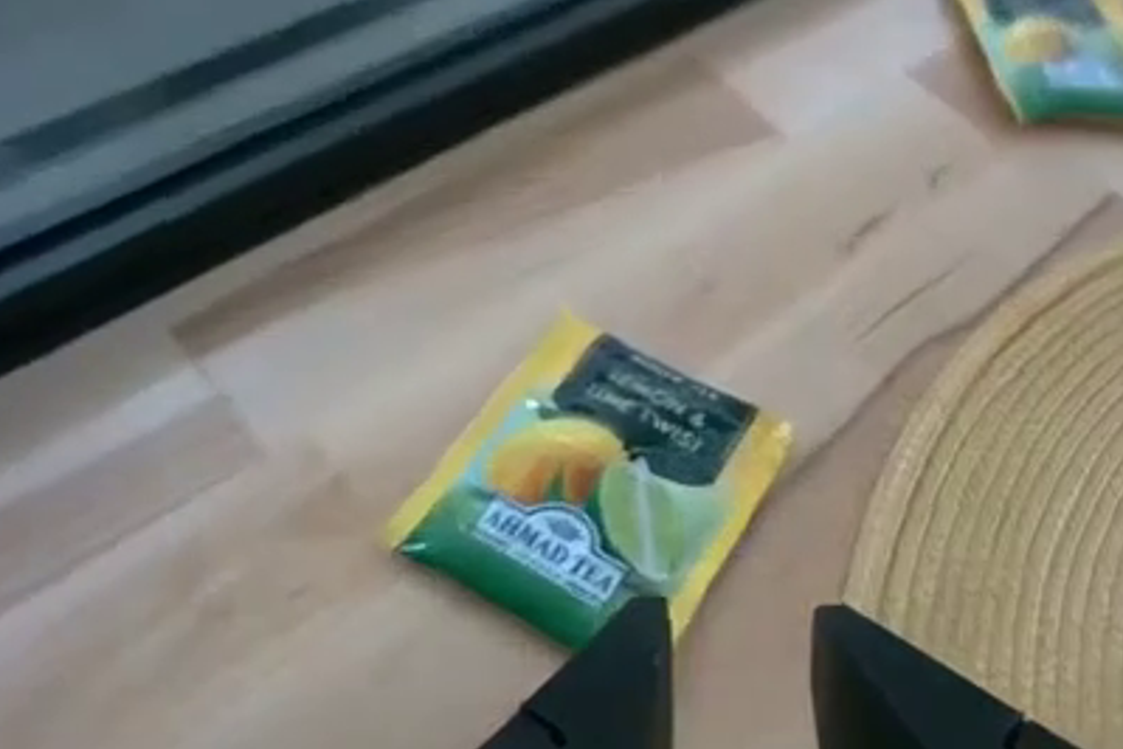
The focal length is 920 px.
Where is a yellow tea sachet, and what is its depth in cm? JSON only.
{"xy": [584, 505], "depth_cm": 20.2}
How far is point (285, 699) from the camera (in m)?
0.177
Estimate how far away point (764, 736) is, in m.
0.185
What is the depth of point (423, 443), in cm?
20.7
